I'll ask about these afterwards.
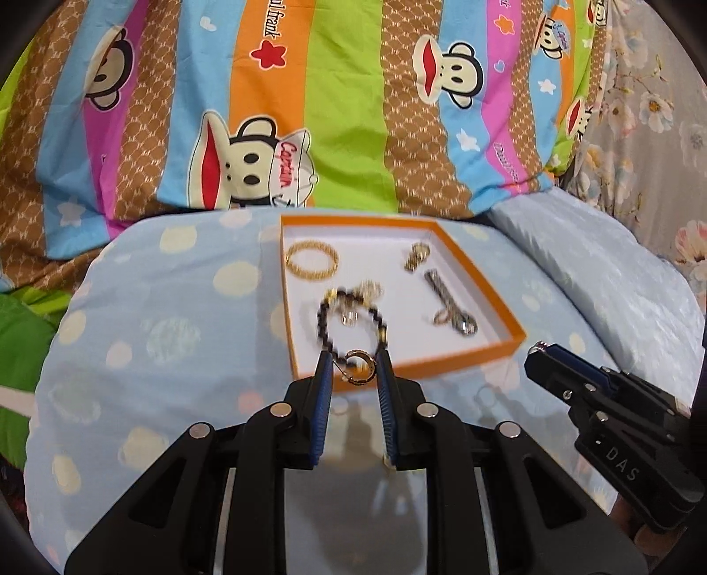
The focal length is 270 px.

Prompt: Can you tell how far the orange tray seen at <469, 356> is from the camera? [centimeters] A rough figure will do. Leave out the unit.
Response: 20

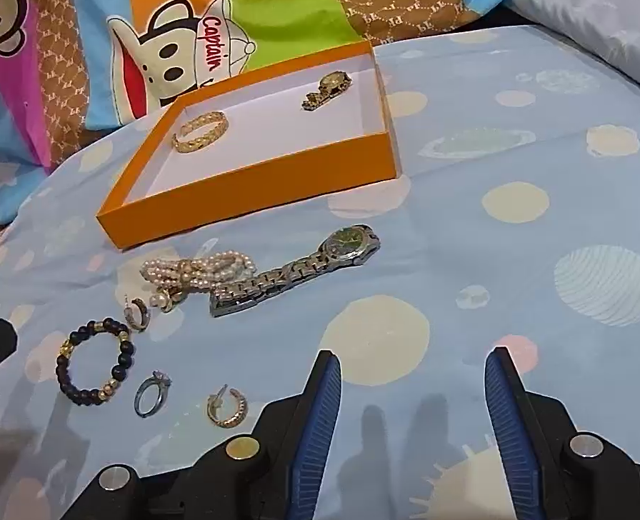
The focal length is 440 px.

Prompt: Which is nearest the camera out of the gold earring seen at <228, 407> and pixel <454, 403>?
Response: pixel <454, 403>

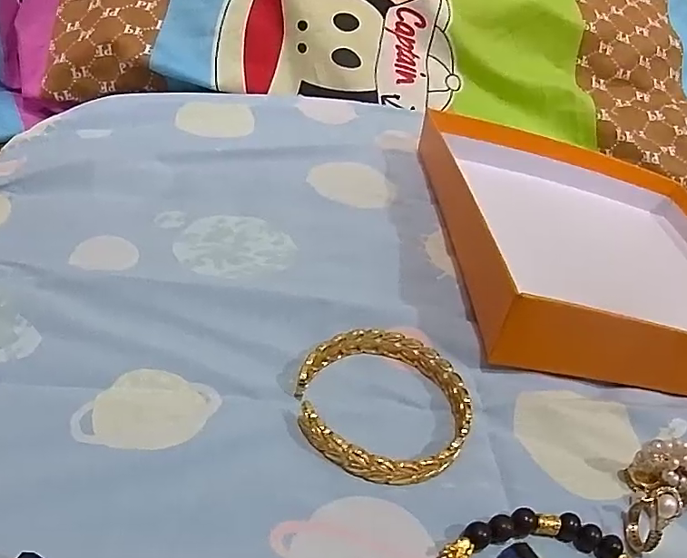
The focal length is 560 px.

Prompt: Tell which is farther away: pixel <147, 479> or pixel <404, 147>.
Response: pixel <404, 147>

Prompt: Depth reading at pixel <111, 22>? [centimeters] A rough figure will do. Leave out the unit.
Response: 44

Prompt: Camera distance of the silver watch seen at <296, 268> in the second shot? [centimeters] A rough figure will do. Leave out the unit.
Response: 23

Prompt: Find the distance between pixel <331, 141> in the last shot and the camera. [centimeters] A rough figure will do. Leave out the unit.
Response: 35

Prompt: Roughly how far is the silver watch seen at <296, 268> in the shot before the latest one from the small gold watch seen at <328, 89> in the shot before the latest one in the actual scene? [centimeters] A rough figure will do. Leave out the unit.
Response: 21

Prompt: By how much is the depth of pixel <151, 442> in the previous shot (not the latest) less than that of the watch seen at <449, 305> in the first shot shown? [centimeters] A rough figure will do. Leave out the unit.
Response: 9

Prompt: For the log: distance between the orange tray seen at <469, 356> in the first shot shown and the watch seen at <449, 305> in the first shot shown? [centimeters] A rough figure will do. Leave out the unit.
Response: 8

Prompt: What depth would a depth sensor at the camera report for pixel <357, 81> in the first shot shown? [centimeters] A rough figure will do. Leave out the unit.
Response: 40

